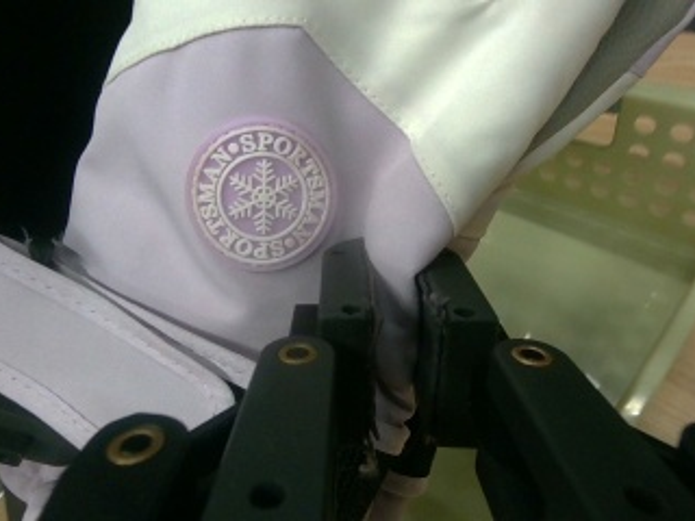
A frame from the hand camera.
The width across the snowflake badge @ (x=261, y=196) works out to 1.1 in.
